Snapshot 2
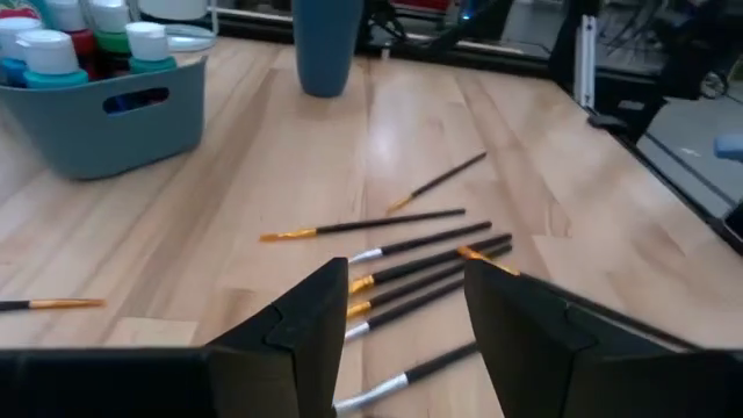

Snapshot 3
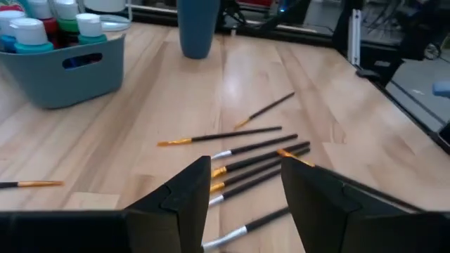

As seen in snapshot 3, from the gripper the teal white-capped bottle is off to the left.
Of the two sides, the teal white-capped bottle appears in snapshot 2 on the left.
